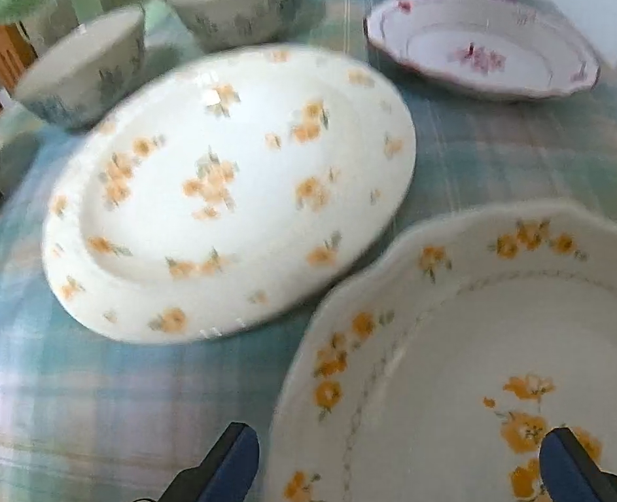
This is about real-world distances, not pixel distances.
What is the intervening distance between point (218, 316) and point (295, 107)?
5.73 inches

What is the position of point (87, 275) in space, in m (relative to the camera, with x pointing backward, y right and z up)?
(-0.169, -0.105, -0.007)

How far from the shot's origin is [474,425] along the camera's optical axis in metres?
0.133

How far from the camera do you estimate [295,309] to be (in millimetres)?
178

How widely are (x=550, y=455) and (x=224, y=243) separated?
6.51 inches

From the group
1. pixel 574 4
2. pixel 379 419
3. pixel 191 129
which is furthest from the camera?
pixel 574 4

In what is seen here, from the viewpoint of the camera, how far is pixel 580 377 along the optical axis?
135 millimetres

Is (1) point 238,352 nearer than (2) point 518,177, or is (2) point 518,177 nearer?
(1) point 238,352

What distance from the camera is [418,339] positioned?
14.6cm

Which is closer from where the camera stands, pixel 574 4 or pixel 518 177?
pixel 518 177

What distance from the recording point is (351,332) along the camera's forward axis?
0.136 metres

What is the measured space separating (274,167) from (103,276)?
10.7 cm

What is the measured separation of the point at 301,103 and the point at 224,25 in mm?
117

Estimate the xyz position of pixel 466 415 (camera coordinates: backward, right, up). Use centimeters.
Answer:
(-13.5, 5.9, -6.2)

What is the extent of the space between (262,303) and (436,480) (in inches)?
3.70

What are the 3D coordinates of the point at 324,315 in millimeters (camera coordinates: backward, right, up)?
(-135, 5, -22)

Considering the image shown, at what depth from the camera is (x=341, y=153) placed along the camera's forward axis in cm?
20.1

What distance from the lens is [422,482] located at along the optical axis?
12.9cm

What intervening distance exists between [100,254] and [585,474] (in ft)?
0.697

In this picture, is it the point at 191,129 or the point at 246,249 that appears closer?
the point at 246,249

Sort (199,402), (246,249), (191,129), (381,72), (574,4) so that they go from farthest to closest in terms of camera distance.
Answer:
1. (574,4)
2. (381,72)
3. (191,129)
4. (246,249)
5. (199,402)

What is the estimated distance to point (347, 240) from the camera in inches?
6.16

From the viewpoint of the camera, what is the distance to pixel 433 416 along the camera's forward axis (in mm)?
136
